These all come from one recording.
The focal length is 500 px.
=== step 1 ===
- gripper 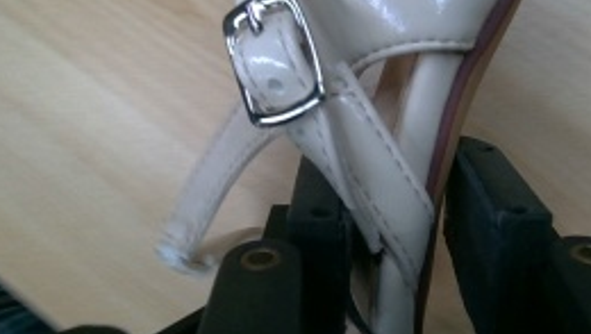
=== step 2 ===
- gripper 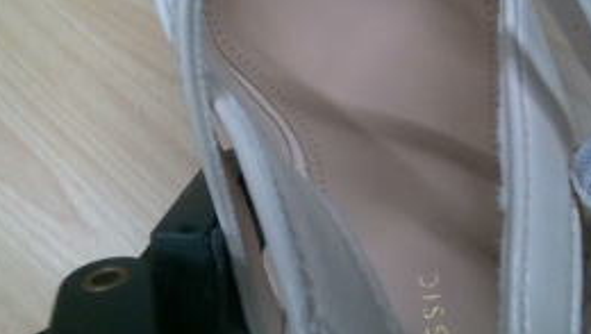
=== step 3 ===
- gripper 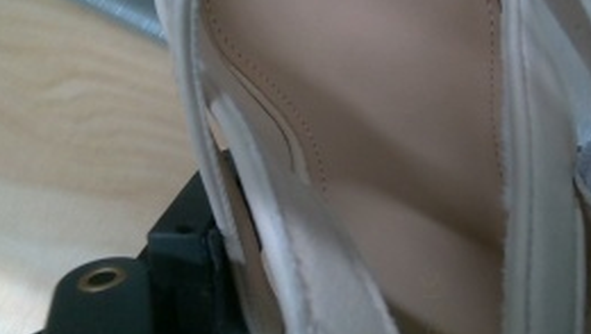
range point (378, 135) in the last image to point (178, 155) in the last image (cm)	8
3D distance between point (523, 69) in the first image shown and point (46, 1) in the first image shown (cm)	16
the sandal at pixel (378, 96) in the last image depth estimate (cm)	10
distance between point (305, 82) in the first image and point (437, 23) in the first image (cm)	2
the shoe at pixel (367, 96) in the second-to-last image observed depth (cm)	11
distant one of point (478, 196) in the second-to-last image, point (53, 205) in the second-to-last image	point (53, 205) in the second-to-last image
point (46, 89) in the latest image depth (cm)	17
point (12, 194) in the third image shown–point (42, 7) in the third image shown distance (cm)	7
